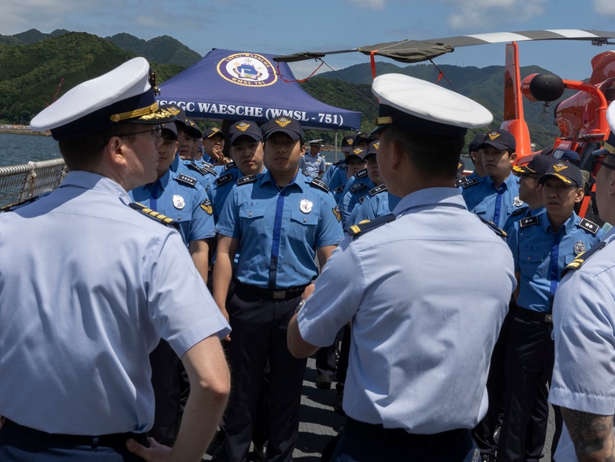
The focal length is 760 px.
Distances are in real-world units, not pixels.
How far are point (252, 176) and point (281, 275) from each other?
0.72 m

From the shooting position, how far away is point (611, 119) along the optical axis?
213 cm

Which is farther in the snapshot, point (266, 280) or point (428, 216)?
point (266, 280)

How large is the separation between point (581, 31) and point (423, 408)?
921 cm

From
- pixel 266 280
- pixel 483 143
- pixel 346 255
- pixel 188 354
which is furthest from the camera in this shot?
pixel 483 143

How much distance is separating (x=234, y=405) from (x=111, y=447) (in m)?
2.79

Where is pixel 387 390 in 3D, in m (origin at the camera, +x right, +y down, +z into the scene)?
(0.22, 0.45, 2.16)

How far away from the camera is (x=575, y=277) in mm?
2045

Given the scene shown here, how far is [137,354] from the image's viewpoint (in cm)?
193

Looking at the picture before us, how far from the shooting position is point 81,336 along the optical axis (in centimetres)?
186

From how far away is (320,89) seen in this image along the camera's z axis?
857 inches

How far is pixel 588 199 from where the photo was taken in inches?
287

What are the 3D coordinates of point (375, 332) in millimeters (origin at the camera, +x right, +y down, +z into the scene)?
(192, 287, 2171)

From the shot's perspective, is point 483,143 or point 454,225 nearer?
point 454,225

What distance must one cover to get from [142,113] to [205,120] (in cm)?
1198

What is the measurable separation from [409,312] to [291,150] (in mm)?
2835

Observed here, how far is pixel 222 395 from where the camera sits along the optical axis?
1808 millimetres

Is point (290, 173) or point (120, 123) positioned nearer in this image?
point (120, 123)

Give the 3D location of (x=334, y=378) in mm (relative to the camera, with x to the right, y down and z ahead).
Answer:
(243, 1339, 6970)

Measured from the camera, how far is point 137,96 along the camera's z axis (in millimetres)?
2008

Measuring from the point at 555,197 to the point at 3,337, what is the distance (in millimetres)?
3708

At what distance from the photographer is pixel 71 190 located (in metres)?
1.95

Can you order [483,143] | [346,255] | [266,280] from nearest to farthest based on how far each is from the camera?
1. [346,255]
2. [266,280]
3. [483,143]
